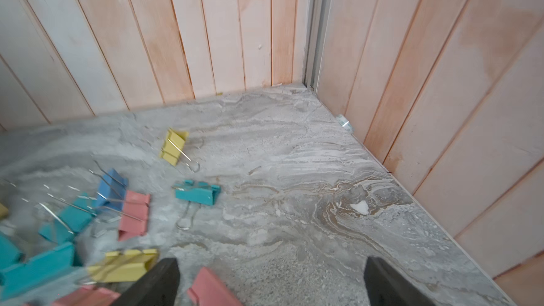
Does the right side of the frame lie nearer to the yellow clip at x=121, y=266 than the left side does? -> no
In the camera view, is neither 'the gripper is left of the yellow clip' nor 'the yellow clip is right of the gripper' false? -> no
